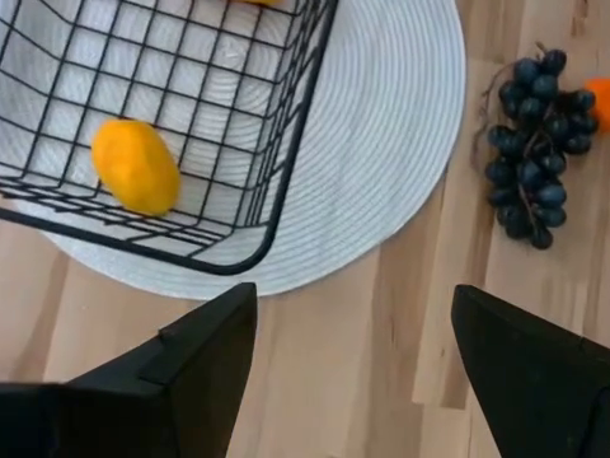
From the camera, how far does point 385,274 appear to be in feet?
1.040

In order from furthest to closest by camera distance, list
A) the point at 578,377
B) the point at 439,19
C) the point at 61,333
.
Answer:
1. the point at 439,19
2. the point at 61,333
3. the point at 578,377

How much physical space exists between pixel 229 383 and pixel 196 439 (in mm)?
16

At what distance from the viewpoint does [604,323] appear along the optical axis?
0.324 meters

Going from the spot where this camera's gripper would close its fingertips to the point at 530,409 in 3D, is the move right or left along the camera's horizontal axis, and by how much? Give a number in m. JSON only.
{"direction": "right", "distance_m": 0.026}

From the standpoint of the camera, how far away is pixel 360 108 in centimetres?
32.4

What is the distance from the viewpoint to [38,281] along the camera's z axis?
0.987 feet

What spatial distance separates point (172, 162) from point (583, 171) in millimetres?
328

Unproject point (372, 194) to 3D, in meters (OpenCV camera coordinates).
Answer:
(0.053, -0.027, 0.320)

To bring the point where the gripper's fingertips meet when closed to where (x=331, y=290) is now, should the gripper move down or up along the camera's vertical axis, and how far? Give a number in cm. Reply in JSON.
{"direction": "down", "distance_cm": 2.7}

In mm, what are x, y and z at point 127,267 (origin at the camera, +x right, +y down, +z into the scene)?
(-129, 28, 305)

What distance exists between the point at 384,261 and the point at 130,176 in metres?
0.190

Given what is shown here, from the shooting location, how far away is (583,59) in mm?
339

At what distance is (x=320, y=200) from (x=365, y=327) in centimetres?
10.3

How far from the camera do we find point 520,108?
0.302 metres

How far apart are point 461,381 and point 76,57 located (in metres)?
0.382

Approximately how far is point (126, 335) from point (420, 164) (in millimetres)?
255

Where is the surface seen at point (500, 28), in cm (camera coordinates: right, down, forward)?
(16.4, -16.8, 33.7)

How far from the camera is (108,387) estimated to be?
0.189 ft

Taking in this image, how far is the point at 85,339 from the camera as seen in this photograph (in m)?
0.299

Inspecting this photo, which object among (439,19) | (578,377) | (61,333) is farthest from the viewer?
(439,19)

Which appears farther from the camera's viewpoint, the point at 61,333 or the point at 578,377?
the point at 61,333

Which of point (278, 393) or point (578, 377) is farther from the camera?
point (278, 393)

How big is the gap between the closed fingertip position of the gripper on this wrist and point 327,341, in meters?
0.212

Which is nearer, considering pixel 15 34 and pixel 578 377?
pixel 578 377

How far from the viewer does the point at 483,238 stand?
0.324 meters

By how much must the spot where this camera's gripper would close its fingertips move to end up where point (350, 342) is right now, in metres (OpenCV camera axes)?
(0.019, 0.067, 0.203)
